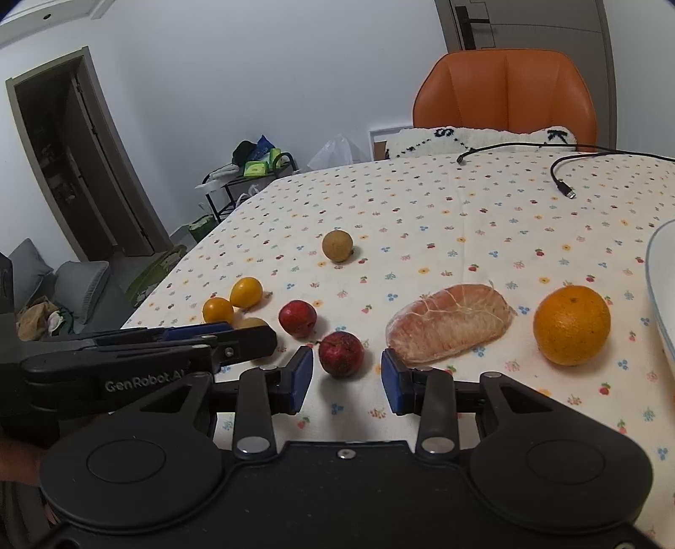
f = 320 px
**Question:** Which horizontal direction does the red fruit at (296, 315) take toward the orange at (573, 321) in this image, right or left?
**Answer:** right

**Question:** Is the red fruit at (296, 315) positioned nearer to the camera than the orange at (573, 321), or farther away from it? Answer with closer or farther.
**Answer:** farther

**Question:** is the red fruit at (296, 315) more than 1 cm across
Write 1 for yes and 0 for no.
**Answer:** 1

